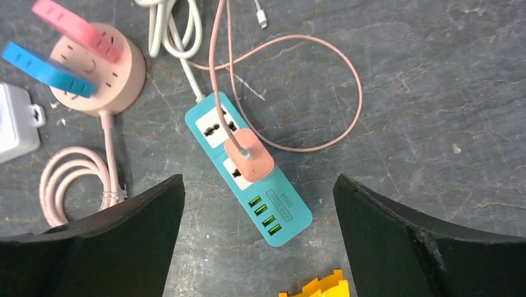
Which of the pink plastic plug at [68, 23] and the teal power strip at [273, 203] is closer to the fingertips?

Should be the teal power strip.

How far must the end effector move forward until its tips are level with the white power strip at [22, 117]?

Looks like 137 mm.

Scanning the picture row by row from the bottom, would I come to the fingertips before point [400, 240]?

No.

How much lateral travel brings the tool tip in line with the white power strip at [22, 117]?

270 mm left, more or less.

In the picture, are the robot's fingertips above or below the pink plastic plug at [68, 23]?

The robot's fingertips appear below the pink plastic plug at [68, 23] in the picture.

